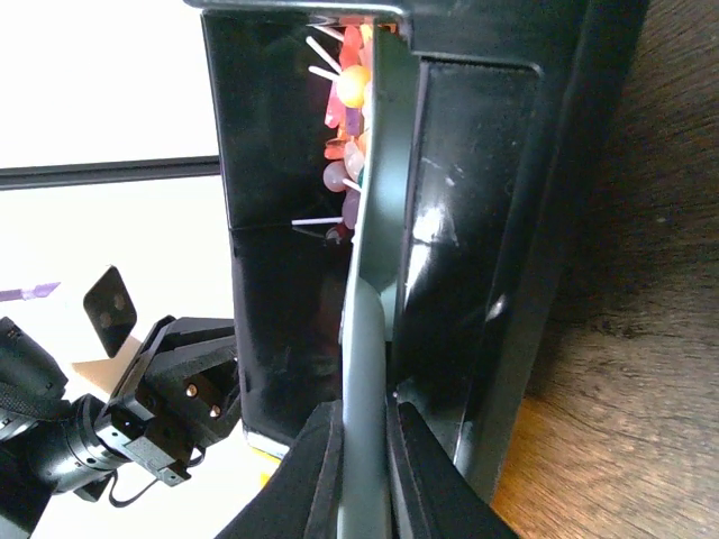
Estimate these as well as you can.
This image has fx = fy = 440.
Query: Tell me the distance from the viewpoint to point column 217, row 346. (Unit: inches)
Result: About 10.3 in.
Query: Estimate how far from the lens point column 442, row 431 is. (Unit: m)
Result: About 0.093 m.
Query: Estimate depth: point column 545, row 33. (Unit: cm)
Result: About 6.0 cm.
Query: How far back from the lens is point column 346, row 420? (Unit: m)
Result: About 0.083 m.
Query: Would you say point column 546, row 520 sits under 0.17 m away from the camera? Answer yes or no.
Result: Yes.
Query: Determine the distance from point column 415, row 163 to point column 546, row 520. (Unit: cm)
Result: About 11.6 cm.
